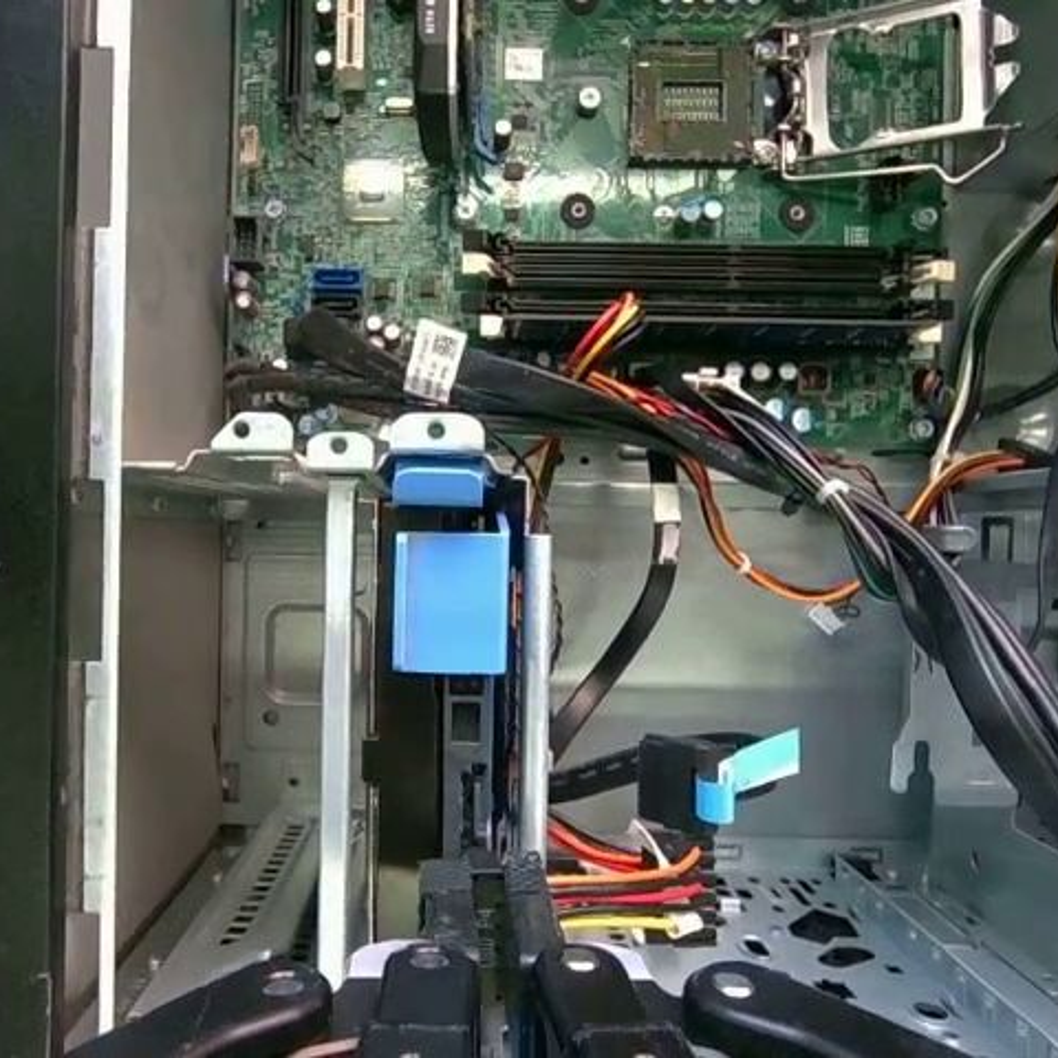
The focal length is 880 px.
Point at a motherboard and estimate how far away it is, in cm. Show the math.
Pixel: (486, 166)
Opposite edges: (234, 225), (944, 225)
Size in pixels = 944 − 234 = 710 px
Real size ≈ 24.2 cm
Distance from the camera = focal length × real size ÷ size in pixels = 880 × 24.2 ÷ 710 = 30.0 cm
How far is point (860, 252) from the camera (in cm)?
29.1
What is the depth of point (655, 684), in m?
0.32
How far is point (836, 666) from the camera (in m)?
0.32
